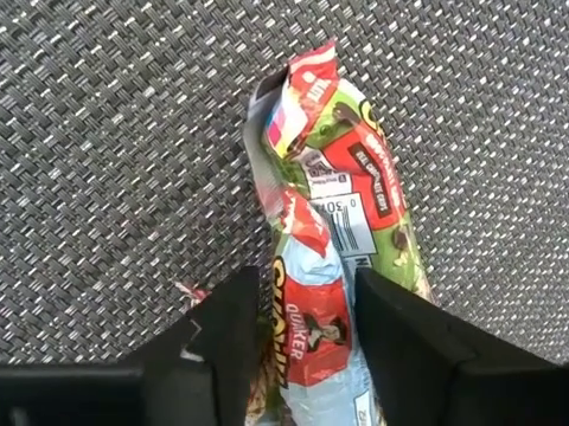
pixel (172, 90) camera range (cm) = 9.9
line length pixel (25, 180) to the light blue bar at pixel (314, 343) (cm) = 8.2
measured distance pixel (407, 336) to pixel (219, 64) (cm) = 8.0
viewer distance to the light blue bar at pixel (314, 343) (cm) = 9.1
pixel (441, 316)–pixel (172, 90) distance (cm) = 8.3
